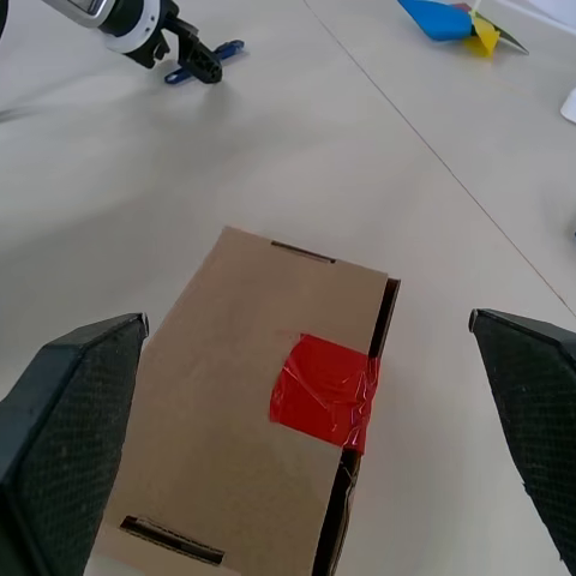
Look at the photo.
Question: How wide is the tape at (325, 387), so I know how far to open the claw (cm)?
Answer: 3.7 centimetres.

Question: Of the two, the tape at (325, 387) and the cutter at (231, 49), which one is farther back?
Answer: The cutter.

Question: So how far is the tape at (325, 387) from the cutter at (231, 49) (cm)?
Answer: 44.6 centimetres.

